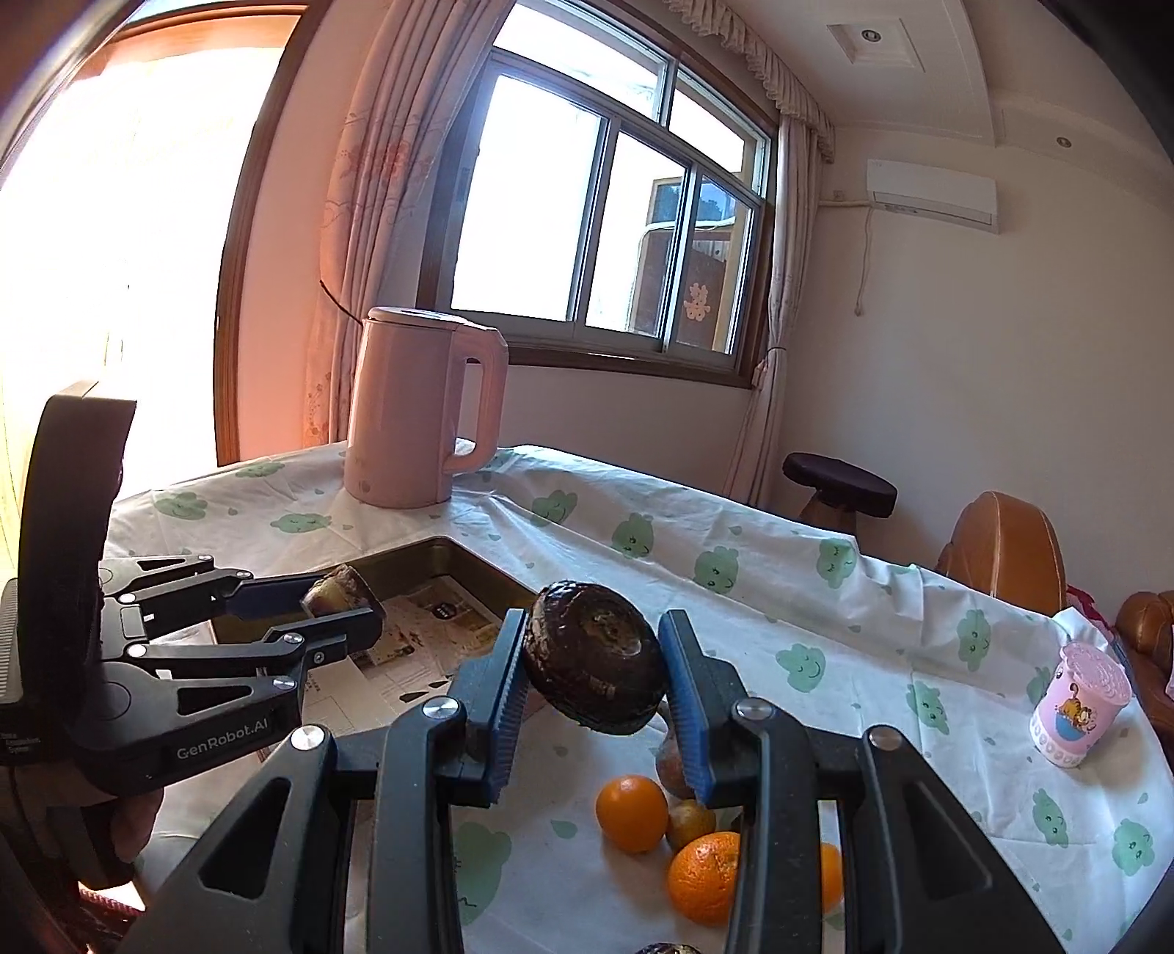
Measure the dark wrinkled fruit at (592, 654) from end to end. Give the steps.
Real size ≈ 3.6 cm
Edge pixels: (529, 615), (662, 698)
Size in the image = √((662 − 529)² + (698 − 615)²) = 157 px
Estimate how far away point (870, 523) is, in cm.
213.9
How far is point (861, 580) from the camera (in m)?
0.374
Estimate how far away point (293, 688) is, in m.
0.106
